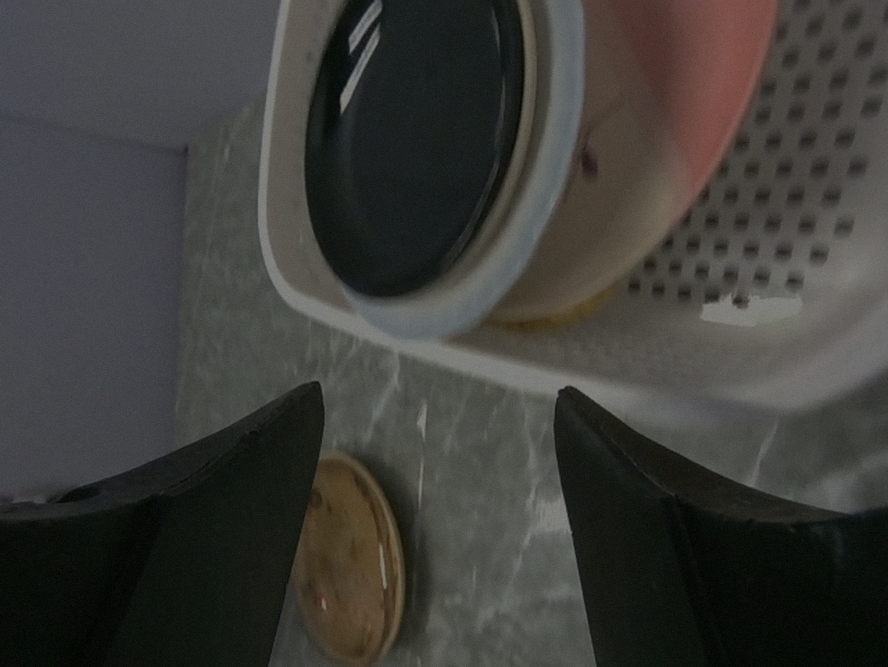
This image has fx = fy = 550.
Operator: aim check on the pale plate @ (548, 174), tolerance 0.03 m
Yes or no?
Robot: no
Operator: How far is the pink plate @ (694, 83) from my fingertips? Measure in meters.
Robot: about 0.130 m
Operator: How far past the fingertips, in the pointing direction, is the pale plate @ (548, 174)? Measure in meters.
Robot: about 0.069 m
